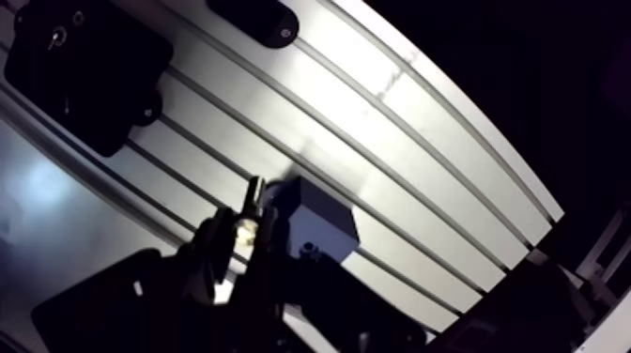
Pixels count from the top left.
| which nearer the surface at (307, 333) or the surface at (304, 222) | the surface at (304, 222) |
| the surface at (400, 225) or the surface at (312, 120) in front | the surface at (312, 120) |
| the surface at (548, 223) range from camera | 17.1 inches |
